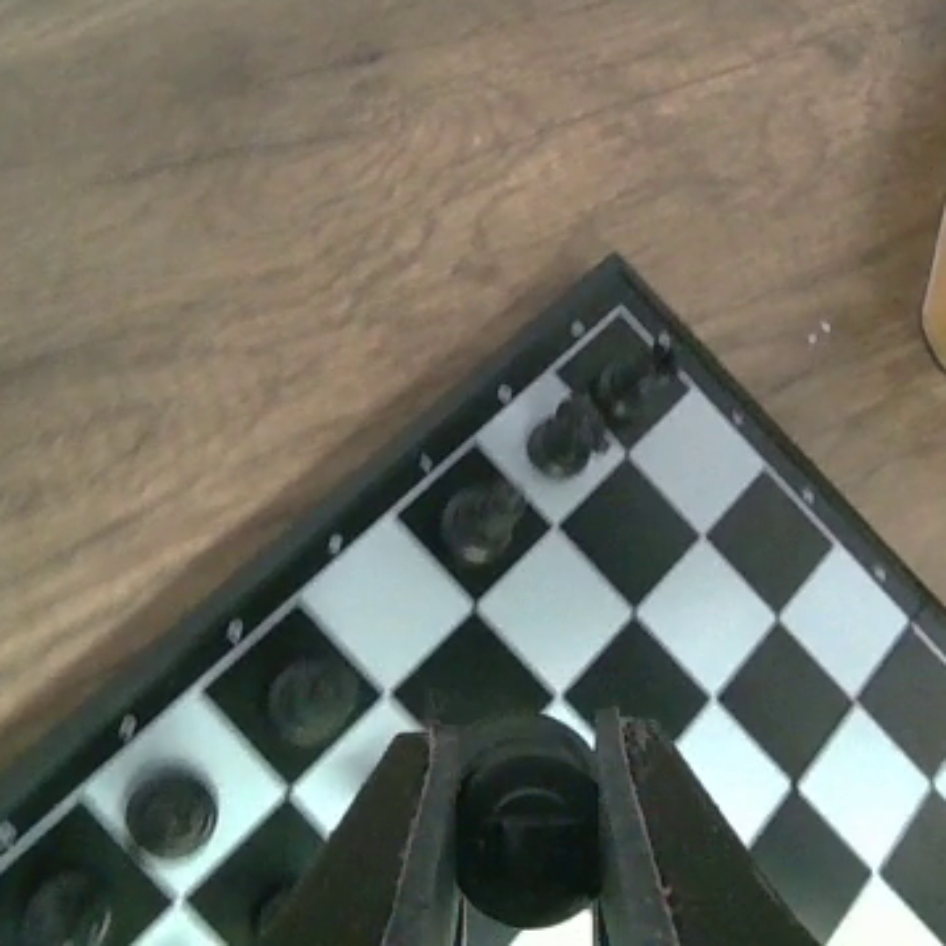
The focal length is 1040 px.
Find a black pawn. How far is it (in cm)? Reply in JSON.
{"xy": [172, 805], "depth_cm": 22.7}
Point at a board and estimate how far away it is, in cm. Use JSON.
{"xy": [691, 586], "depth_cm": 28.8}
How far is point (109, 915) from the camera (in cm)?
22.0
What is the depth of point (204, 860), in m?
0.229
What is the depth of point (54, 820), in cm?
22.2
